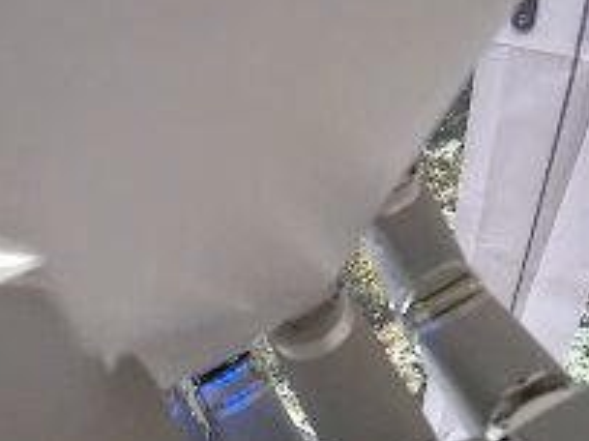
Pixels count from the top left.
direct distance the surface at (459, 172)–the surface at (552, 308) (millimeters):
112
direct distance the surface at (535, 71)–the surface at (587, 33) (millimeters):
34
lens-to-surface at (535, 71) distance (millimeters):
428
range to the surface at (587, 33) (millimeters):
403
distance camera to the surface at (459, 172) (millimeters):
487
the surface at (552, 308) camera range (millimeters):
487
